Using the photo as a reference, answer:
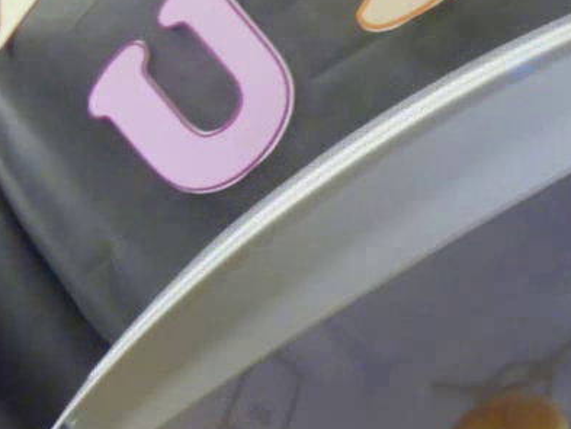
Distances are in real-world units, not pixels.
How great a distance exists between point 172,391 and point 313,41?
47.8 centimetres

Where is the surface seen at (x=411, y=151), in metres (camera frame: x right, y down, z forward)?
(0.028, -0.016, 0.100)

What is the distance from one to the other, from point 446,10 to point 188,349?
0.478m

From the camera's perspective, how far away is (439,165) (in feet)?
0.327

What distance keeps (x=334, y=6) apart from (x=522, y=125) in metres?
0.478

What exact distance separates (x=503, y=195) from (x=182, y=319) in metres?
0.098

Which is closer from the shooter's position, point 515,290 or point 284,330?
point 284,330

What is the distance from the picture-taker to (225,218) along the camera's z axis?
65.4cm

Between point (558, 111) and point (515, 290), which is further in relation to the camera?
point (515, 290)

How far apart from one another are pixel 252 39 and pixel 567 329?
0.509 metres

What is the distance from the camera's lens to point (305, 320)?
0.123 metres

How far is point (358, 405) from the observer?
35.2 cm

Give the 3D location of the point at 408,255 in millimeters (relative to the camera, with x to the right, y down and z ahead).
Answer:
(30, 11, 108)

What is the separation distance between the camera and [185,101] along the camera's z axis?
610 mm

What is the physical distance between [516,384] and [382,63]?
1.360 feet

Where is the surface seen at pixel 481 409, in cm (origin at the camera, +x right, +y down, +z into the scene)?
(11.4, 13.8, 24.1)

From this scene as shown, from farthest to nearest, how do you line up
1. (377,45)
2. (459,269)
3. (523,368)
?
(377,45) → (459,269) → (523,368)

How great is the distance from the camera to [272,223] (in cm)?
11.6

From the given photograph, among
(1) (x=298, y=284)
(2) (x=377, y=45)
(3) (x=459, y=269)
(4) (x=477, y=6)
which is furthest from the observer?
(2) (x=377, y=45)

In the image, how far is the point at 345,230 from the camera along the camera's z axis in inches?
4.38

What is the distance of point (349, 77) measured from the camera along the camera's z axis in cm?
52.4

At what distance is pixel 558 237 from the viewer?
1.040 ft

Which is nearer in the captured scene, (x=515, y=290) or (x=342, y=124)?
(x=515, y=290)
